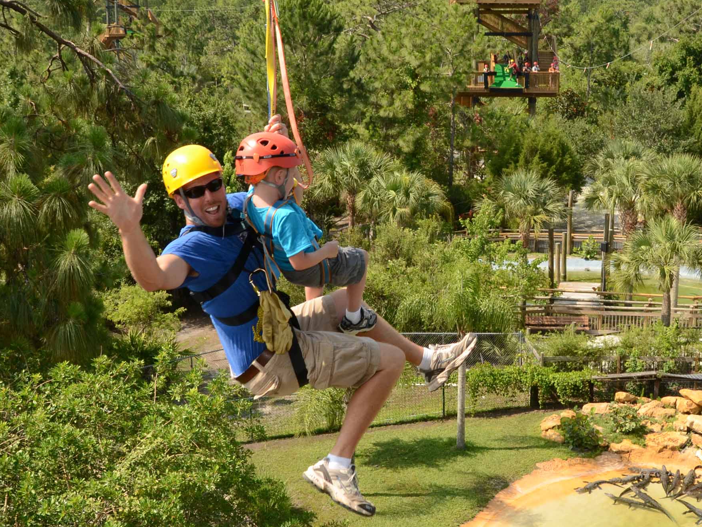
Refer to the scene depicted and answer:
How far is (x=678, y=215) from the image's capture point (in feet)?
92.9

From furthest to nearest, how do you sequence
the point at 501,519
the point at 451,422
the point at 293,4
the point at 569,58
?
the point at 569,58 → the point at 293,4 → the point at 451,422 → the point at 501,519

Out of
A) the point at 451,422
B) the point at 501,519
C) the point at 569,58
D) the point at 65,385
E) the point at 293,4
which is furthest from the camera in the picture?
the point at 569,58

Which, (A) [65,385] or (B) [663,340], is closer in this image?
(A) [65,385]

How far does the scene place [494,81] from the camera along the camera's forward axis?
3786 cm

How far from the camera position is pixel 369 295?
22.6m

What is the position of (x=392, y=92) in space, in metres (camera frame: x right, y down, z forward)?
(1.56, -6.27, 36.32)

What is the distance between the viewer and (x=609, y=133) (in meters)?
49.7

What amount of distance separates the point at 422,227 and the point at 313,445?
35.1 ft

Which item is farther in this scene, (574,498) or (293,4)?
(293,4)

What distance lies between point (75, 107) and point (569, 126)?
1655 inches

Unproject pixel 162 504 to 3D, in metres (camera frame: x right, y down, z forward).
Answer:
(-0.92, 1.17, 4.85)

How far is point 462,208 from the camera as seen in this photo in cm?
3848

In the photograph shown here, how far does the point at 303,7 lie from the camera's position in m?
35.1

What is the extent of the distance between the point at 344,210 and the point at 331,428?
14.4 metres

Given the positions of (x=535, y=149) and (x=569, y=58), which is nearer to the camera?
(x=535, y=149)

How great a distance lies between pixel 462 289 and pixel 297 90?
53.4ft

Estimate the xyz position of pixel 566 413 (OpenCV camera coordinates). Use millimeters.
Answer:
(4147, 2879, 18602)

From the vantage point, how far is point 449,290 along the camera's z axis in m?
21.8

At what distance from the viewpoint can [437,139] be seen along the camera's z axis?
39343 millimetres

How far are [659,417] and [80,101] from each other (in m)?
12.7

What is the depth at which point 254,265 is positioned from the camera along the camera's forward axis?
576 centimetres

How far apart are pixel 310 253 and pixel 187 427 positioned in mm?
1185
